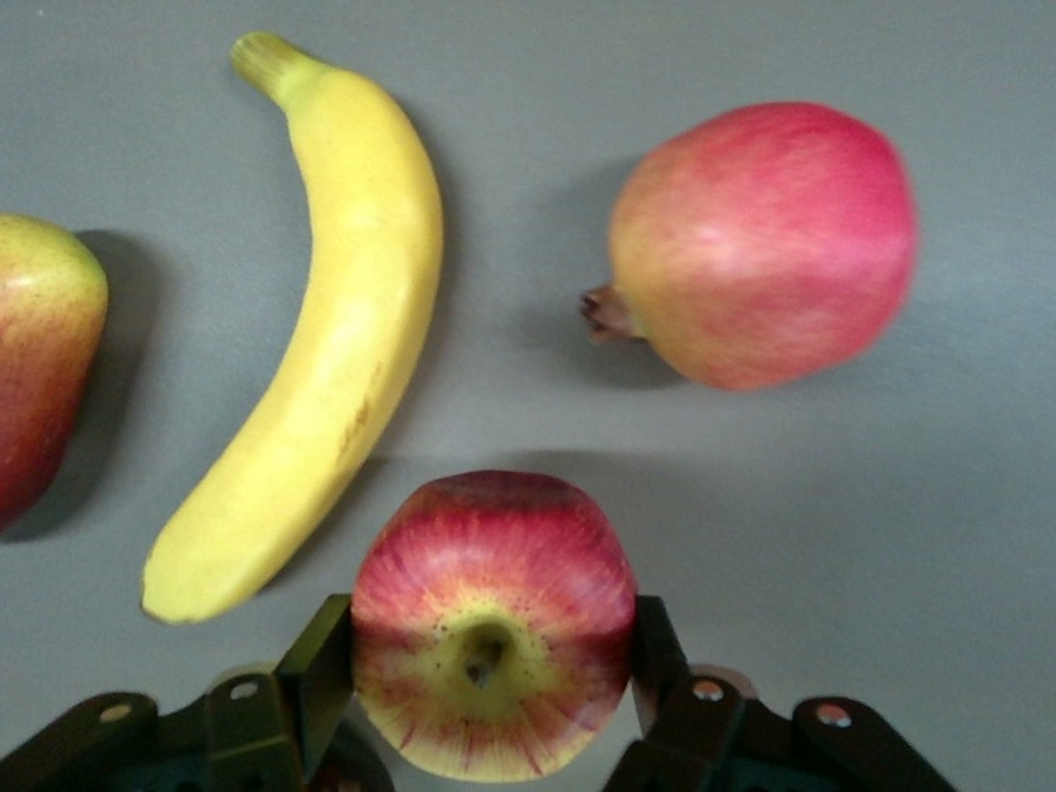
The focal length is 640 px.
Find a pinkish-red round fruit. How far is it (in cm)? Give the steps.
Pixel: (759, 240)
Endpoints: (619, 196), (906, 293)
Span in the image = √((906 − 619)² + (293 − 196)²) = 303 px
Actual span ≈ 7.3 cm
Depth = focal length × actual span / span in the image = 640 × 7.3 / 303 = 15.4 cm
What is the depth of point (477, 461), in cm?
22.2
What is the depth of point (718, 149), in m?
0.146
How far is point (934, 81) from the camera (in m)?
0.203
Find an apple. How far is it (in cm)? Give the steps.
Pixel: (497, 619)
Endpoints: (351, 614), (631, 639)
Span in the image = √((631 − 351)² + (639 − 614)²) = 281 px
Actual span ≈ 6.1 cm
Depth = focal length × actual span / span in the image = 640 × 6.1 / 281 = 13.9 cm
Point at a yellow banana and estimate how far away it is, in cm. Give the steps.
Pixel: (322, 347)
Endpoints: (264, 584), (351, 73)
Span in the image = √((351 − 264)² + (584 − 73)²) = 518 px
Actual span ≈ 16.1 cm
Depth = focal length × actual span / span in the image = 640 × 16.1 / 518 = 19.9 cm
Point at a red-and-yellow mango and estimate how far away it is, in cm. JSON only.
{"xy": [42, 370], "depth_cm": 18.9}
